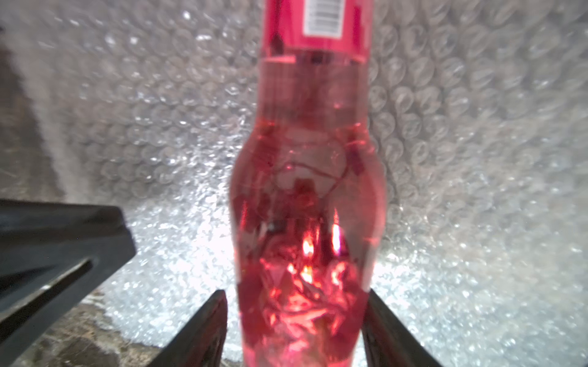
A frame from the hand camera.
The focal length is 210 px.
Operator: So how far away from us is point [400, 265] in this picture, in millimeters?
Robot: Around 113 millimeters.
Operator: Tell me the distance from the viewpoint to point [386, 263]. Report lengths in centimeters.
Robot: Depth: 11.3 centimeters.
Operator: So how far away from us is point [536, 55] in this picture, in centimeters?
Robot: 7.5 centimeters or so.
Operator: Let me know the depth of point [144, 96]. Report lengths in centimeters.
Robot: Estimated at 10.2 centimeters.
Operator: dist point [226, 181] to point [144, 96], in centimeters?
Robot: Just about 5.5 centimeters.
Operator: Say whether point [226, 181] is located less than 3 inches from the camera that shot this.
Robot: no
